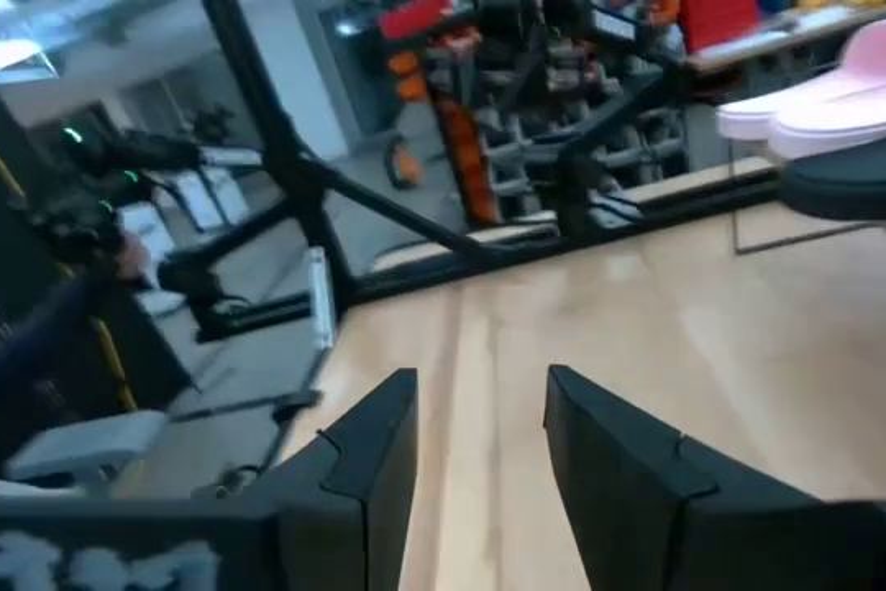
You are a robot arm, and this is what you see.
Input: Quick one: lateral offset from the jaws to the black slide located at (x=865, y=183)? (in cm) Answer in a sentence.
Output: The off-center distance of the black slide located at (x=865, y=183) from the gripper centerline is 23.0 centimetres right.
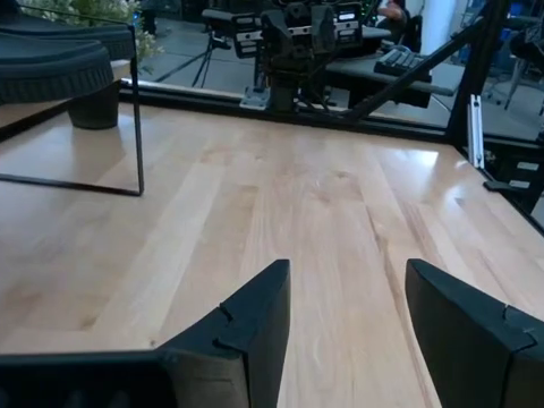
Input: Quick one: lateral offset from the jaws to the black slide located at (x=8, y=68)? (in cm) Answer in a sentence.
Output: The off-center distance of the black slide located at (x=8, y=68) from the gripper centerline is 17.0 centimetres left.
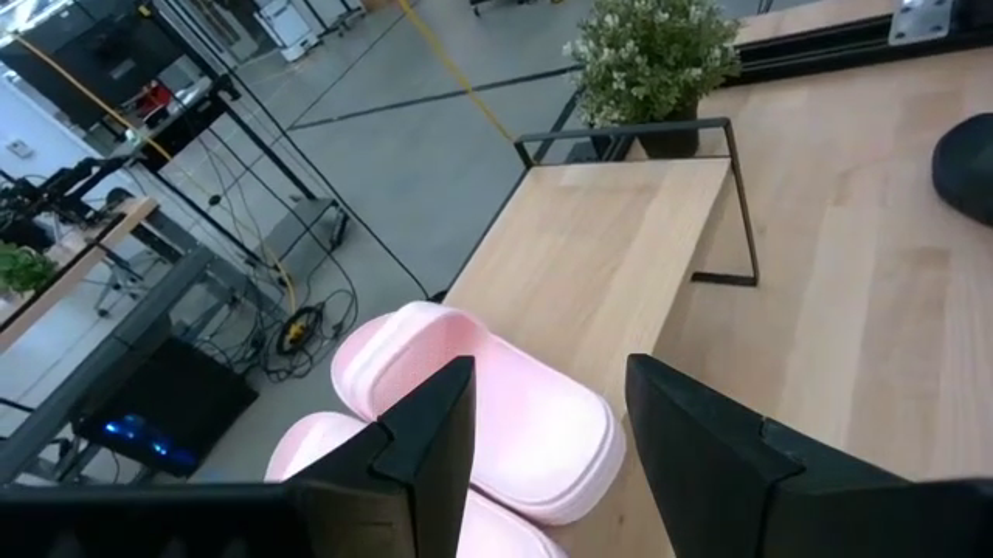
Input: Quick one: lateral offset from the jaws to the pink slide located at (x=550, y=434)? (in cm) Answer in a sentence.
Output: The off-center distance of the pink slide located at (x=550, y=434) from the gripper centerline is 1.6 centimetres right.
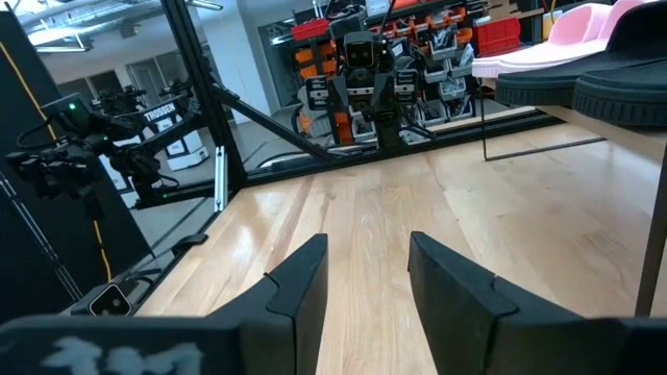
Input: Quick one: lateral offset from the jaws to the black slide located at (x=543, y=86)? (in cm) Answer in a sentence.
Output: The off-center distance of the black slide located at (x=543, y=86) from the gripper centerline is 16.3 centimetres right.
